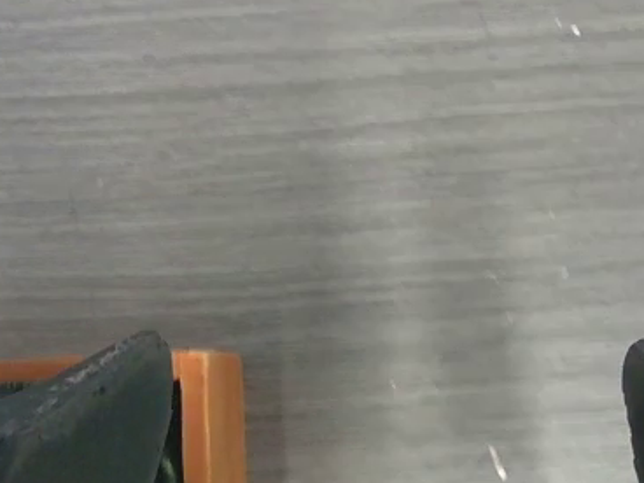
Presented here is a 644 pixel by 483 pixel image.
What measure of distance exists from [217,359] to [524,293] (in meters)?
0.097

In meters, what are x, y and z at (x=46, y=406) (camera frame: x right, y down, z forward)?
(-0.037, 0.023, 0.108)

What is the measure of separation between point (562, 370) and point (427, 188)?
7.2 cm

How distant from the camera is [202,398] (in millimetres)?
190

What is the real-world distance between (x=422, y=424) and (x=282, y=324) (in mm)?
53

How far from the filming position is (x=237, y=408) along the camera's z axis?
0.225 m

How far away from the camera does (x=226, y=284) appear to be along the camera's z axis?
24.2cm

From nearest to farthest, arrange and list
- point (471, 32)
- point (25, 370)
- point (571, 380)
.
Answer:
1. point (25, 370)
2. point (571, 380)
3. point (471, 32)

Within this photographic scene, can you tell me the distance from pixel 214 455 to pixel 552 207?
5.05 inches

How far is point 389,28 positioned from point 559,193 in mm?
78

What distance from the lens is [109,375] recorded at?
0.123m

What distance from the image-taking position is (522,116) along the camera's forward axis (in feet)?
0.798

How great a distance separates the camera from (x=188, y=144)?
9.86 inches

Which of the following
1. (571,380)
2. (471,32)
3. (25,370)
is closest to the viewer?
(25,370)

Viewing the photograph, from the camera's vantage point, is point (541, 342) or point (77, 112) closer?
point (541, 342)

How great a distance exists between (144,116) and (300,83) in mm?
51

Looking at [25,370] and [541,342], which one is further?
[541,342]

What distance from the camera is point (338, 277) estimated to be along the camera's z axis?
0.786 feet

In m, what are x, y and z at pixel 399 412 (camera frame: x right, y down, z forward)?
(0.025, 0.053, 0.231)

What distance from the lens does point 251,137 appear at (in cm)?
24.9

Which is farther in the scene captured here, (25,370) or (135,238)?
(135,238)

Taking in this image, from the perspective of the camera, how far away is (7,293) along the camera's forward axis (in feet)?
0.810

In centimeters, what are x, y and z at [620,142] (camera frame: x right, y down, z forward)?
(9.8, -3.3, 23.9)
